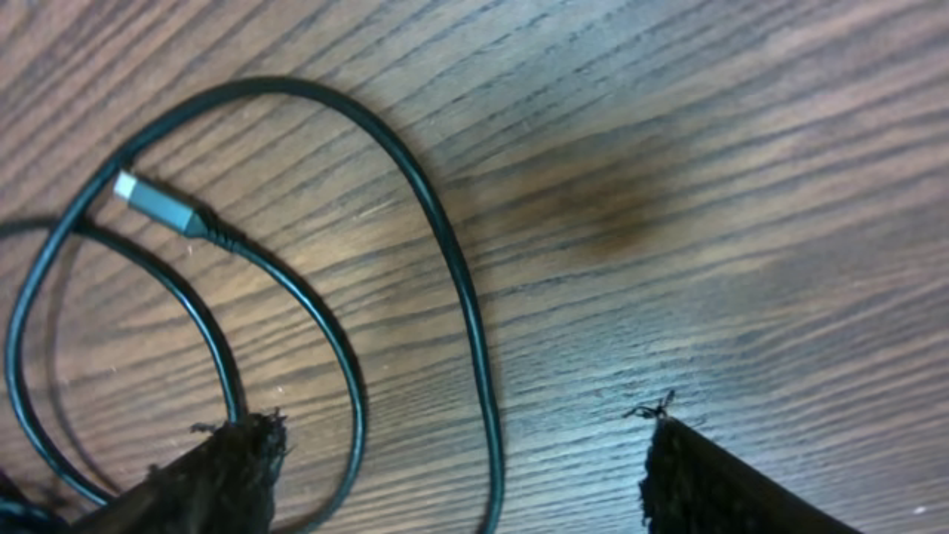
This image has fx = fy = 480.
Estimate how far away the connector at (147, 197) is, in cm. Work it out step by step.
Physical size ≈ 3.3 cm
Edge pixels: (116, 182), (207, 227)
Size in pixels = √((207 - 116)² + (227 - 182)²) = 102 px
Distance from the camera = focal length × physical size / size in pixels = 480 × 3.3 / 102 = 15.5 cm
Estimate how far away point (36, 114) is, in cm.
15.7
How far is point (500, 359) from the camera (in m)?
0.150
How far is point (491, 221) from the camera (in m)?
0.140
